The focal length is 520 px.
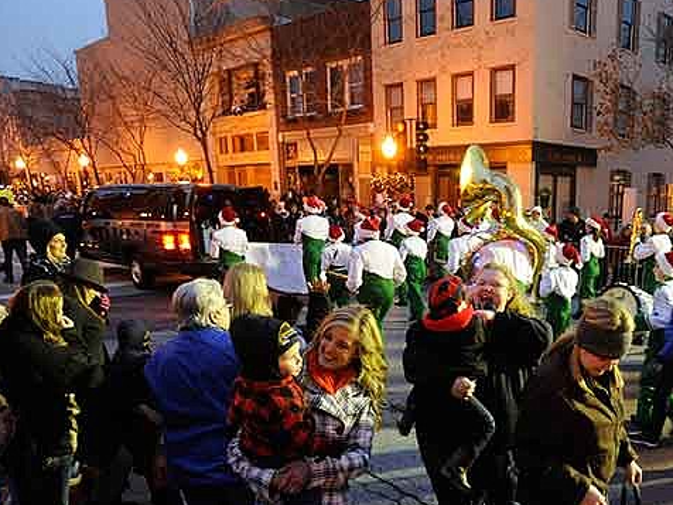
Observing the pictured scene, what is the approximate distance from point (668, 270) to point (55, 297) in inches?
189

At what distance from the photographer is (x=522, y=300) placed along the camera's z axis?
127 inches

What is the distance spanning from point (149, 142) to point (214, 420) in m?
29.3

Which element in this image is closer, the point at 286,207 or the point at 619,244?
the point at 619,244

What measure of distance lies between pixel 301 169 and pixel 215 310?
20788mm

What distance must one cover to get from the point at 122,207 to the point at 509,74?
12.5 metres

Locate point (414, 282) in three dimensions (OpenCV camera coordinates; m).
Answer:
(1.24, 0.47, 8.21)

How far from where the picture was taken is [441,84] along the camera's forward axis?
18.0 meters

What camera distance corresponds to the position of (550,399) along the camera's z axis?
221cm

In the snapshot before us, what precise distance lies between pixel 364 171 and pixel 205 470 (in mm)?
18745

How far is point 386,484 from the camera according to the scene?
3.84 m

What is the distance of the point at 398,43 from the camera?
748 inches

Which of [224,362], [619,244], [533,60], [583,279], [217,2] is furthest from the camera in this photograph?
[217,2]

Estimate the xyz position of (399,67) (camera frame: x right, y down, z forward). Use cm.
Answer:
(228, -669, 1895)

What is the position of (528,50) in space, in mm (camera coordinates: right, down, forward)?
(5918, -6238, 16109)

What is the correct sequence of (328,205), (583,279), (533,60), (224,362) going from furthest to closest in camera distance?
(328,205) > (533,60) > (583,279) > (224,362)

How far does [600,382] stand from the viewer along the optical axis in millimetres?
2341

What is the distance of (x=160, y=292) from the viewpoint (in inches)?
419

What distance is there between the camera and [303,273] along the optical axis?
10.5m

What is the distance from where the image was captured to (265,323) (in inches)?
83.2

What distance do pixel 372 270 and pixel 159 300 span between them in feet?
16.4

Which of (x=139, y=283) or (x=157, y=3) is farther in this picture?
(x=157, y=3)
